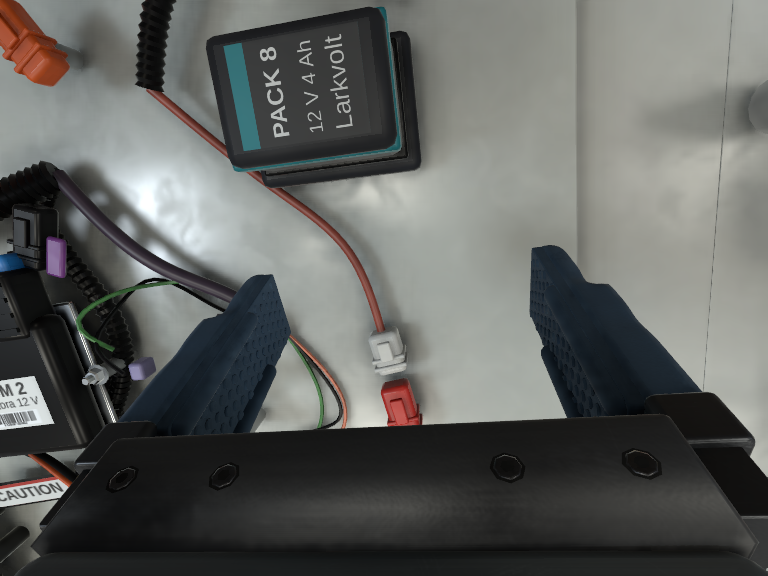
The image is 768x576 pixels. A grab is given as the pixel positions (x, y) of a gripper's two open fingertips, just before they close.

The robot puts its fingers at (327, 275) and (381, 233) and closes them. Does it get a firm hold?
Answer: Yes

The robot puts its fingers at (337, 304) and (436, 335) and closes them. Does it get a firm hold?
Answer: Yes

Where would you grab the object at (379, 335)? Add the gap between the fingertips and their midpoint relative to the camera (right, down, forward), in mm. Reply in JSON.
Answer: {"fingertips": [[343, 276], [379, 256]], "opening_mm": 29, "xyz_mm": [-15, -14, 274]}

